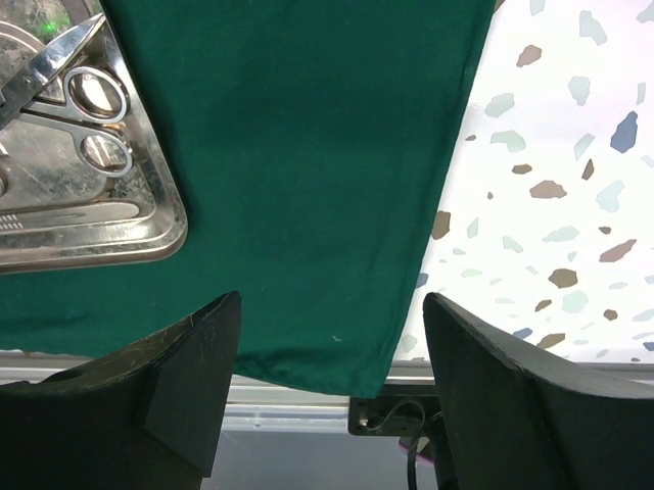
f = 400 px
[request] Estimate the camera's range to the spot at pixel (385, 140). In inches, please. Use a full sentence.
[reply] The camera sees the spot at pixel (385, 140) at a depth of 8.0 inches.
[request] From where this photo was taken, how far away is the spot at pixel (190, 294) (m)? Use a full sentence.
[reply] From the lens, the spot at pixel (190, 294) is about 0.273 metres away.
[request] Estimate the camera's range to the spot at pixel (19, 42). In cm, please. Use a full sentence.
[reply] The spot at pixel (19, 42) lies at roughly 17.8 centimetres from the camera.
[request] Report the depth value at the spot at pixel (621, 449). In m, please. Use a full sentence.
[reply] The spot at pixel (621, 449) has a depth from the camera of 0.051 metres.
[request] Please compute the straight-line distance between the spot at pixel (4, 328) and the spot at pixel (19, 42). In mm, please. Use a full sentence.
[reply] Taking depth into account, the spot at pixel (4, 328) and the spot at pixel (19, 42) are 215 millimetres apart.
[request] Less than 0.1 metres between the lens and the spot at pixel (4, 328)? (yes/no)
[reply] no
